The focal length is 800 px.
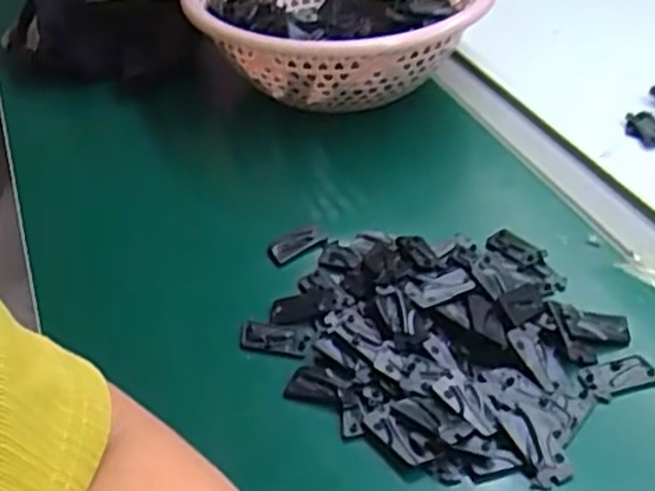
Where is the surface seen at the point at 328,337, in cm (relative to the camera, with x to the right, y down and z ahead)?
(0.0, 4.4, 37.7)

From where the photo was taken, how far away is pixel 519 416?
0.339 meters

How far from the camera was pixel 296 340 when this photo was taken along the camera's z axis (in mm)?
384

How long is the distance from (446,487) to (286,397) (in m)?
0.081

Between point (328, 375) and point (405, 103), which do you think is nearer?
point (328, 375)

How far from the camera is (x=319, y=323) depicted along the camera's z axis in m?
0.389

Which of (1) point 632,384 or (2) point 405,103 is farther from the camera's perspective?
(2) point 405,103

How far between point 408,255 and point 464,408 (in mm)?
92

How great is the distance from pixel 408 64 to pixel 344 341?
0.195 metres

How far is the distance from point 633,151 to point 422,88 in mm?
138

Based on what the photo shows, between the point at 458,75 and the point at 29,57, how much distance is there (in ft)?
1.015

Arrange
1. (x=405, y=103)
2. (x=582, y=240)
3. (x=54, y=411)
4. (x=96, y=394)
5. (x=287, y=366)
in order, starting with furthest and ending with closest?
(x=405, y=103) > (x=582, y=240) > (x=287, y=366) > (x=96, y=394) > (x=54, y=411)

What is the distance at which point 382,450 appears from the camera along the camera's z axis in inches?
13.34

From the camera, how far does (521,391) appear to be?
0.346m

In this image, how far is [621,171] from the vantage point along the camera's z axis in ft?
1.580

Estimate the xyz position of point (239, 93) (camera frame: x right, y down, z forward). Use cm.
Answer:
(-6.4, -11.0, 57.8)

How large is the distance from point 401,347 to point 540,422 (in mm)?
67

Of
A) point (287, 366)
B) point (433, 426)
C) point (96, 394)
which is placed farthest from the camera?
point (287, 366)

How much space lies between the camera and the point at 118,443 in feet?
0.810

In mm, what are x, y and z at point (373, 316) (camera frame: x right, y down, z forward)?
(22, 34, 378)

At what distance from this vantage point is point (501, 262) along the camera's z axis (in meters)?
0.415

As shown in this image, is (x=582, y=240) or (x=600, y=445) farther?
(x=582, y=240)

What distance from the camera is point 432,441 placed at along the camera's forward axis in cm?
33.2
